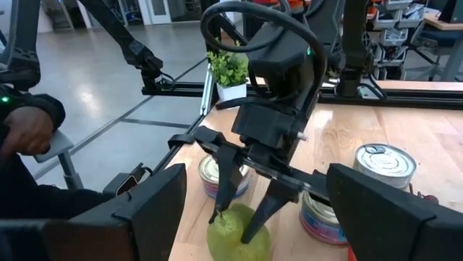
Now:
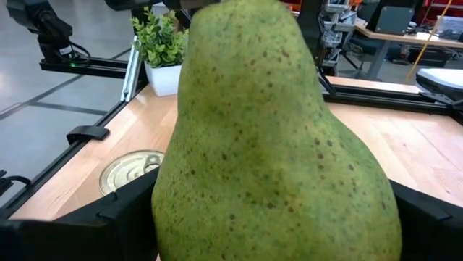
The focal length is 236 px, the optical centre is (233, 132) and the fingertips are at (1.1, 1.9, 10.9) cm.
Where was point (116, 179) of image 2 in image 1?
[208, 169]
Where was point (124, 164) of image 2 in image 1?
[210, 160]
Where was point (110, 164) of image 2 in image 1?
[203, 159]
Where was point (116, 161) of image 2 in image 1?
[206, 157]
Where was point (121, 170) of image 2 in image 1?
[210, 163]
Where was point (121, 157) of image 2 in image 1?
[208, 156]
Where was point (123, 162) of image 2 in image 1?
[209, 158]
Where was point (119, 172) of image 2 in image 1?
[209, 165]
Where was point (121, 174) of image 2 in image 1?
[210, 166]
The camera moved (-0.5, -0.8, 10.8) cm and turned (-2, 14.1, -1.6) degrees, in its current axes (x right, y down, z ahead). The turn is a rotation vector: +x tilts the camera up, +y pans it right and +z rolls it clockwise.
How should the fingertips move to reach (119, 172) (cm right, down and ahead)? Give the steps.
Same point in image 1: (209, 165)
Lens distortion: small, but the parallax is too slight for a reliable depth
Depth ≈ 26.7 cm
Right of the camera = (x − centre x) × depth ÷ focal length = (119 − 233) × 26.7 ÷ 236 = -12.9 cm
Down from the camera = (y − centre y) × depth ÷ focal length = (172 − 132) × 26.7 ÷ 236 = 4.5 cm
From the fingertips = (right, down, depth) − fingertips = (-12.9, 4.5, 26.7) − (1.1, 1.9, 10.9) = (-14.0, 2.6, 15.8) cm
Would the fingertips close on that exact spot? no
